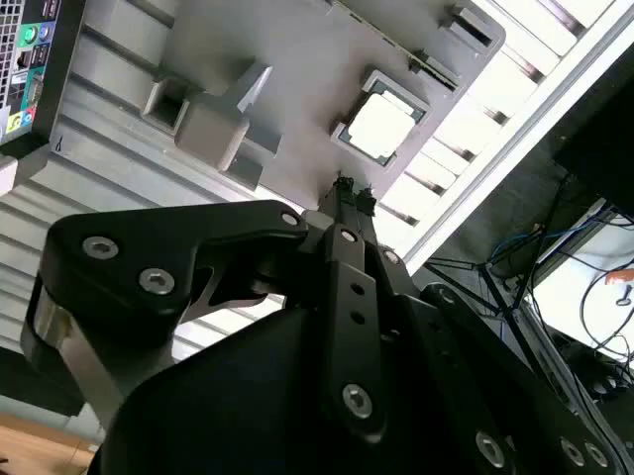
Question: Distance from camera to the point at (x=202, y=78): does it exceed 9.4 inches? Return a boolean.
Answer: true

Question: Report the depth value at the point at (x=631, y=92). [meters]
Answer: approximately 1.070 meters

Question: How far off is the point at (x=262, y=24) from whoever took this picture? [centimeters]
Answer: approximately 28.9 centimeters

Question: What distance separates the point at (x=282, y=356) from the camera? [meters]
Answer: approximately 0.074 meters

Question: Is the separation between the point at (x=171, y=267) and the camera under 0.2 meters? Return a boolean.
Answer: true

